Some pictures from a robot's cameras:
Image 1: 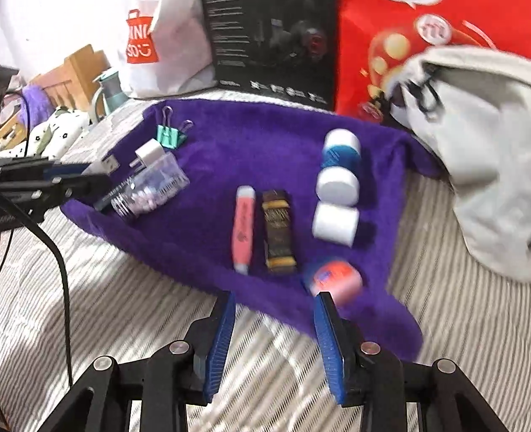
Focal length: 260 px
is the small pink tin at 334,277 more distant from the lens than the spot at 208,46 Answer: No.
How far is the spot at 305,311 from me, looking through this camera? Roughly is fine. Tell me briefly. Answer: Looks like 6 inches.
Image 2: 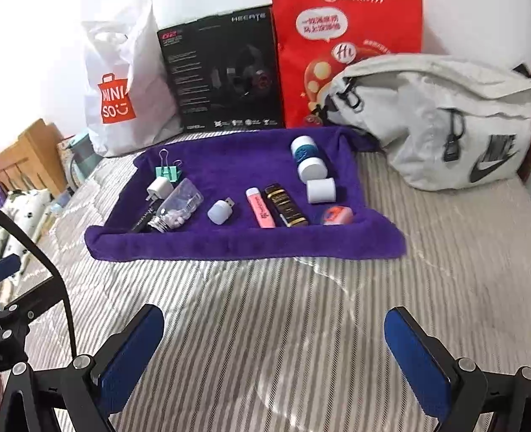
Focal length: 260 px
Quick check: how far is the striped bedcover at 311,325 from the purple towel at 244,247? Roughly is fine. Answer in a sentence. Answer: My estimate is 4 inches.
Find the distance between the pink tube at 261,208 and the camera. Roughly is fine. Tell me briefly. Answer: Depth: 12 inches.
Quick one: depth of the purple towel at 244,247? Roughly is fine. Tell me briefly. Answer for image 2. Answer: 11 inches from the camera.
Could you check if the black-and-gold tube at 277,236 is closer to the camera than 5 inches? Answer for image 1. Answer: No.
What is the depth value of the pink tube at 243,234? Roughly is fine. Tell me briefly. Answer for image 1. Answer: 8 inches or so.
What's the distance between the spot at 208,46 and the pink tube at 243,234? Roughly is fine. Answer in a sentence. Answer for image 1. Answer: The distance is about 13 inches.
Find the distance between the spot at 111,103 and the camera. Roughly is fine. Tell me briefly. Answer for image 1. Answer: Estimated at 20 inches.
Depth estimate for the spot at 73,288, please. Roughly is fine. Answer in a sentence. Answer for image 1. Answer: The spot at 73,288 sits about 8 inches away.
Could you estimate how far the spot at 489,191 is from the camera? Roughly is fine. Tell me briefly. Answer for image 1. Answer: Depth: 6 inches.
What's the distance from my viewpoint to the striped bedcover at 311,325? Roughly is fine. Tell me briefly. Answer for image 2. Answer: 9 inches from the camera.
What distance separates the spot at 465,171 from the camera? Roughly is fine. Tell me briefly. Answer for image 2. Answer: 11 inches.
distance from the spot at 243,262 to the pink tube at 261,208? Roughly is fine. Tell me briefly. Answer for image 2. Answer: Somewhere around 3 inches.
